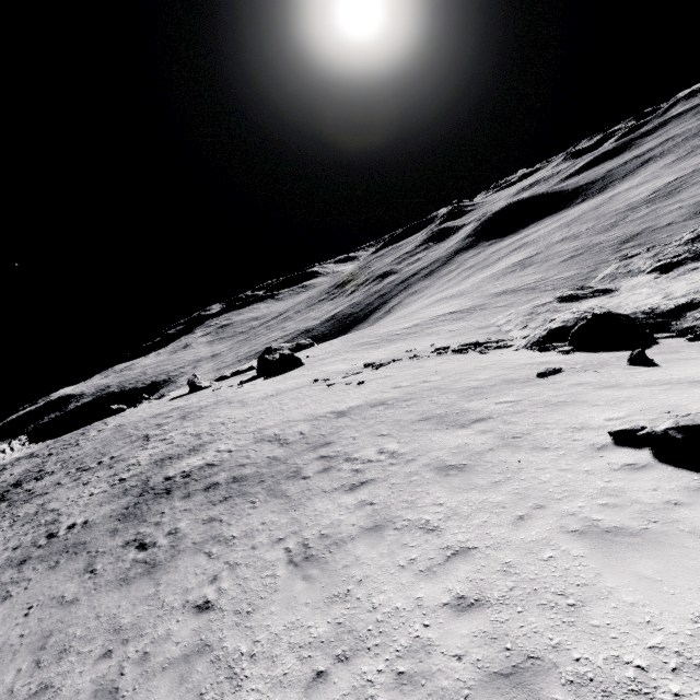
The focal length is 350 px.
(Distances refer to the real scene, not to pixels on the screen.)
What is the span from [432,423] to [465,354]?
1475cm

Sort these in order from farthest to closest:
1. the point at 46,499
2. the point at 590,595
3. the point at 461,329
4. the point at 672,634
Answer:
the point at 461,329
the point at 46,499
the point at 590,595
the point at 672,634

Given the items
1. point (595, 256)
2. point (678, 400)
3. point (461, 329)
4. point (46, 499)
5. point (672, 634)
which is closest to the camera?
point (672, 634)

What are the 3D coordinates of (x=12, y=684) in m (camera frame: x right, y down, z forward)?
(-7.68, 7.61, 7.97)

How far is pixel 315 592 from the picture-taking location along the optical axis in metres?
6.76

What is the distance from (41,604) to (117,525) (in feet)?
11.5

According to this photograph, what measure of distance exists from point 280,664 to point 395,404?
11390 millimetres

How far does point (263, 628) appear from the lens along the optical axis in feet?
21.1

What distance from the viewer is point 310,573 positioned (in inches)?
288

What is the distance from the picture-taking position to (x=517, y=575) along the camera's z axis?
16.8 feet

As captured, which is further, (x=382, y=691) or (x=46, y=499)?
(x=46, y=499)

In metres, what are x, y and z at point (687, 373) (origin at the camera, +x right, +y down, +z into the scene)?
(9.62, 0.67, 9.98)

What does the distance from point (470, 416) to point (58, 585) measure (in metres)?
14.8

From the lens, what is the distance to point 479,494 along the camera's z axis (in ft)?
24.9

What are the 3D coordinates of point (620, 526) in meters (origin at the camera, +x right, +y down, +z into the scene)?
(4.05, 2.65, 5.24)

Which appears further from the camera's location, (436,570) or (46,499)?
(46,499)

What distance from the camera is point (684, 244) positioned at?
32062 mm

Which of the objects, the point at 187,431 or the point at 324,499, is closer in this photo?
the point at 324,499

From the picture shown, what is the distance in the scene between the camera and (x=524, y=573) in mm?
5102

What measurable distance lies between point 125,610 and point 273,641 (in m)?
5.37

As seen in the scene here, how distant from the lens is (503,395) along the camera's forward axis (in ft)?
42.3

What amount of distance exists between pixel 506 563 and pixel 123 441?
109 feet

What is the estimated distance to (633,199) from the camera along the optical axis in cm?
7362
